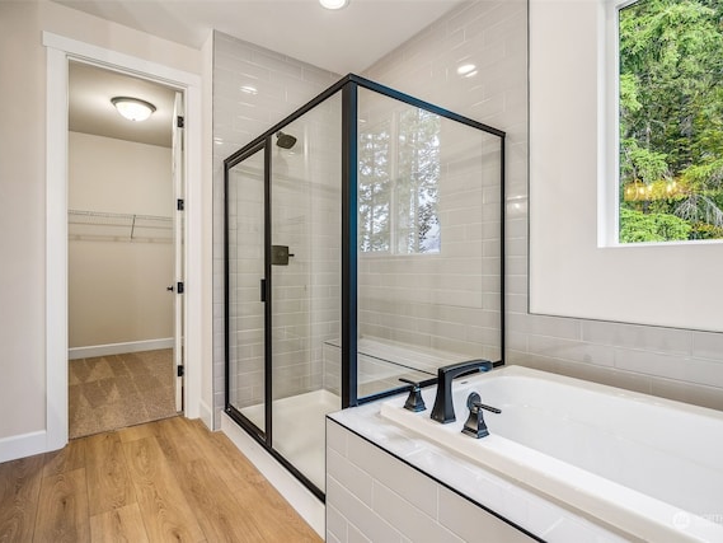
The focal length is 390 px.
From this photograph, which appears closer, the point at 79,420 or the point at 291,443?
the point at 291,443

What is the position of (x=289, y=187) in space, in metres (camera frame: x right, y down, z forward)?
(-0.43, -0.49, 2.27)

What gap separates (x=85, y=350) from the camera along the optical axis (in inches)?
169

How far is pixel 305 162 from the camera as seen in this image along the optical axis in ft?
7.12

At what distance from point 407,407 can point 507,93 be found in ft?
5.50

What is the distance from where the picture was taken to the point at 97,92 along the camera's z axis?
3340mm

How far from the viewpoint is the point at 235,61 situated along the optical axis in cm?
260

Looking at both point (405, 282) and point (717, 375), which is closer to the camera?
point (717, 375)

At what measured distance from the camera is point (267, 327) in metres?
2.25

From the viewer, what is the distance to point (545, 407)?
5.38ft

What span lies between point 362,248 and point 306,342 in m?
0.95

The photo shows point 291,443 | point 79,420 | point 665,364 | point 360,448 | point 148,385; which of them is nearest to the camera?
point 360,448

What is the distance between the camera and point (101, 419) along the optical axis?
2660mm

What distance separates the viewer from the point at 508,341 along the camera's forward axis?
203cm

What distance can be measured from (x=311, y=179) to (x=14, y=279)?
1723 millimetres

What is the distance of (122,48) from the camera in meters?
2.41

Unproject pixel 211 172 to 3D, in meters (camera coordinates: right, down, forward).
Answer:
(-1.00, -0.66, 2.57)

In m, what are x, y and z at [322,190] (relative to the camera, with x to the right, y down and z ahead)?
(-0.21, -0.43, 2.03)

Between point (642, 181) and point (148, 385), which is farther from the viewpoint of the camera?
point (148, 385)

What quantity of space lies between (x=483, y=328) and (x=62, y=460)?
95.0 inches

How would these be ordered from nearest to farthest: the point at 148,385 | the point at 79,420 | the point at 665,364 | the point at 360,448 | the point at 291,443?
the point at 360,448
the point at 665,364
the point at 291,443
the point at 79,420
the point at 148,385

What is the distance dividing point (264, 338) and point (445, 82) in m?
1.89

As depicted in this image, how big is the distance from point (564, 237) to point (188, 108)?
2.49 meters
